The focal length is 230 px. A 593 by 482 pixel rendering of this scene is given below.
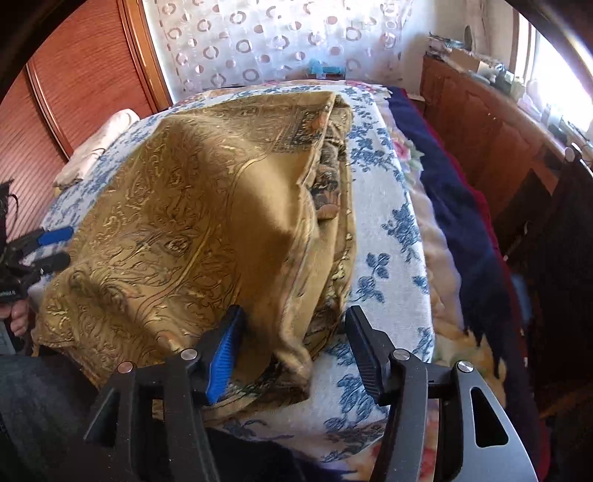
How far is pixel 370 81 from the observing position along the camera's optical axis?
158.6 centimetres

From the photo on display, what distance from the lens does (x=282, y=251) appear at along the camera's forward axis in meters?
0.12

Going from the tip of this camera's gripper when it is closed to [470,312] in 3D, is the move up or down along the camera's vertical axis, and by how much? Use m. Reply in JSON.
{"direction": "down", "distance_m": 0.080}

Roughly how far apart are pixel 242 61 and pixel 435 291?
2.30 metres

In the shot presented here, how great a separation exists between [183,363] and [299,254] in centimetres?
7.1

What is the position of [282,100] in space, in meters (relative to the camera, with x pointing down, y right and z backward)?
(-0.197, -0.016, -0.250)

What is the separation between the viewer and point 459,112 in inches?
41.36

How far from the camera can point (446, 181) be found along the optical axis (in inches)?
22.71

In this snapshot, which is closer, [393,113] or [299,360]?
[299,360]

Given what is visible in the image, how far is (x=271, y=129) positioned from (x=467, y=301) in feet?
1.54

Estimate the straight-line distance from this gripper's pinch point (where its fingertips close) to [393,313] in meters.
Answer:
0.06

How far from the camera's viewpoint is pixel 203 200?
17.7 cm

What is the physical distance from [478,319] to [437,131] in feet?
5.65

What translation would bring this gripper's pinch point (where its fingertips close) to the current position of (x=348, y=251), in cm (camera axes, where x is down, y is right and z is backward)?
(-3.9, 3.3, -1.7)

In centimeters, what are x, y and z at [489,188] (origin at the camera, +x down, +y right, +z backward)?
(-37.2, 107.2, -92.2)

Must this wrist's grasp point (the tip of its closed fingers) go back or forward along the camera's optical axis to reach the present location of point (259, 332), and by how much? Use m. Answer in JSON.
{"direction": "back", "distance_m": 0.023}

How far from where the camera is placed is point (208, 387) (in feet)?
0.20

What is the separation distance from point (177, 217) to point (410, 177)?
2.120 feet

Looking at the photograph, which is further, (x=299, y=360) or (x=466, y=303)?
(x=466, y=303)

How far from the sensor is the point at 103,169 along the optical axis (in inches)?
13.62

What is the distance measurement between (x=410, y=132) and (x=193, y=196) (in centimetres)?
94.6

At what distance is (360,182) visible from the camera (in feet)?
0.63

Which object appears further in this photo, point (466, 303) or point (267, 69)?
point (267, 69)

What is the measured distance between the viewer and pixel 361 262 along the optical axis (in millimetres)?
151

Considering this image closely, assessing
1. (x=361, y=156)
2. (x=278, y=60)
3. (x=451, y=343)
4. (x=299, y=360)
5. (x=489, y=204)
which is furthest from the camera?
(x=278, y=60)

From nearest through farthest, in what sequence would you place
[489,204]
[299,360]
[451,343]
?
[299,360]
[451,343]
[489,204]

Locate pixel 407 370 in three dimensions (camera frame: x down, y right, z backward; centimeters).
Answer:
(3.8, 3.7, -6.5)
